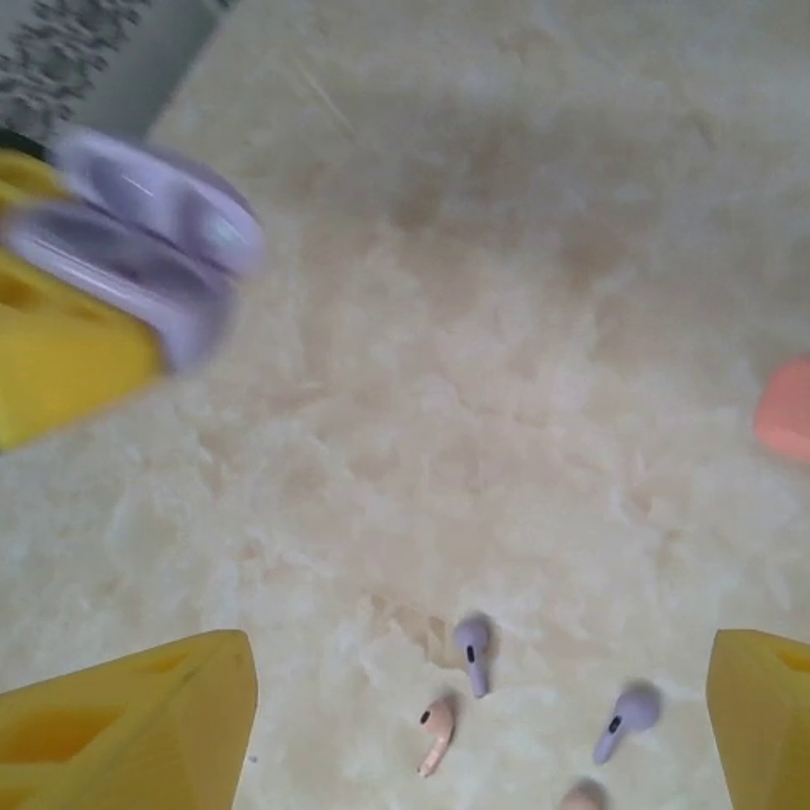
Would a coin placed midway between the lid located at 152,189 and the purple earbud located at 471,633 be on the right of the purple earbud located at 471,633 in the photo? no
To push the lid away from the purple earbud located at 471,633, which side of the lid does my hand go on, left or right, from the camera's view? right
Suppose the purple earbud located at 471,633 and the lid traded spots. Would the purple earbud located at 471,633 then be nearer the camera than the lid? yes
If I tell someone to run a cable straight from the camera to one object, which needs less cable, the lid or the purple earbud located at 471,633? the lid
